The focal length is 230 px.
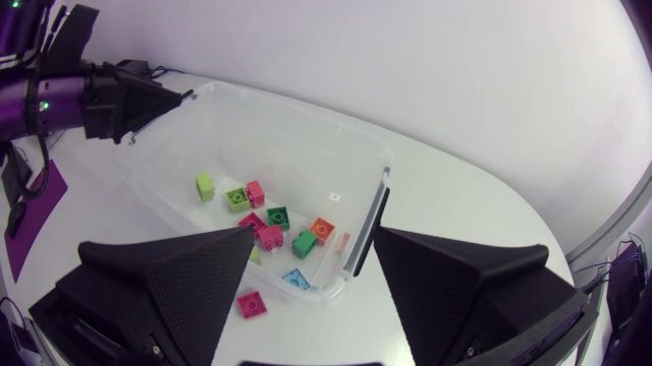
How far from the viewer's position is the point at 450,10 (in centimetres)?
32.6

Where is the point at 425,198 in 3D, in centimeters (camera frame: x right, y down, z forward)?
(22.0, 5.6, 43.2)

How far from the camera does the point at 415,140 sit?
1.840 ft

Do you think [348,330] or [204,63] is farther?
[204,63]

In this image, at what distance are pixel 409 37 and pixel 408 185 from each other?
32.1cm

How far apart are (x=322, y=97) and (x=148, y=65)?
73.8 cm

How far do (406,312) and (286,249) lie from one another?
0.279 metres

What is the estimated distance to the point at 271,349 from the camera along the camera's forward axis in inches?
9.06

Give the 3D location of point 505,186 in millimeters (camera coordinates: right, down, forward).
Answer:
(534, 44, 494)

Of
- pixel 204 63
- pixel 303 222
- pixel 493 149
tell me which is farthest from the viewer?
pixel 204 63

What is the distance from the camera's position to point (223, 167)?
0.395 metres

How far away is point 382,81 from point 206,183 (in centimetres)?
43.9

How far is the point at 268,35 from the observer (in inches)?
20.40

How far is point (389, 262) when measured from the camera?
0.091 m

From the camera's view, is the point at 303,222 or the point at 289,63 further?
the point at 289,63

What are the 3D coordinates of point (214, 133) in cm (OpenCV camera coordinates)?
(-16.4, -6.0, 34.4)

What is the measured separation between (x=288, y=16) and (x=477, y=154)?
603 mm

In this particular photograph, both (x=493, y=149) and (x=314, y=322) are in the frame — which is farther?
(x=493, y=149)

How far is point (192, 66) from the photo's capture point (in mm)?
672

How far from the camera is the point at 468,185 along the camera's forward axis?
0.474m

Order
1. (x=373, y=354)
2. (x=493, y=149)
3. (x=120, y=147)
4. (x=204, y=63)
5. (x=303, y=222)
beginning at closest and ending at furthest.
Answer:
(x=120, y=147) → (x=373, y=354) → (x=303, y=222) → (x=493, y=149) → (x=204, y=63)

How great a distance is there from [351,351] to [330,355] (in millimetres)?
29

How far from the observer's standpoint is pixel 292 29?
0.491 meters
